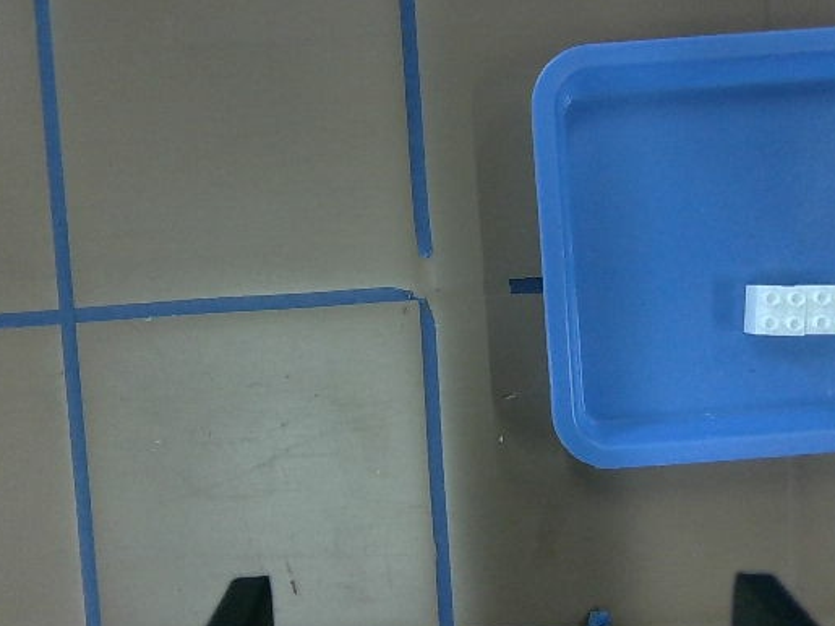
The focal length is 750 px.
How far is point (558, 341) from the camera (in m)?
0.471
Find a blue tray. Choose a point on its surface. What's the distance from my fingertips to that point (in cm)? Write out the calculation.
Where the fingertips would meet: at (506, 581), depth ≈ 16.0 cm
Blue tray: at (712, 164), depth ≈ 49.6 cm
Ahead = object depth − fingertip depth = 49.6 − 16.0 = 33.6 cm
Right of the fingertips ≈ 16.1 cm
Down from the fingertips ≈ -15.4 cm
Straight-line distance = √(ahead² + right² + down²) = √(33.6² + 16.1² + (-15.4)²) = 40.3 cm
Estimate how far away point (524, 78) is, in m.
0.497
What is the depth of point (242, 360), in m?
0.506
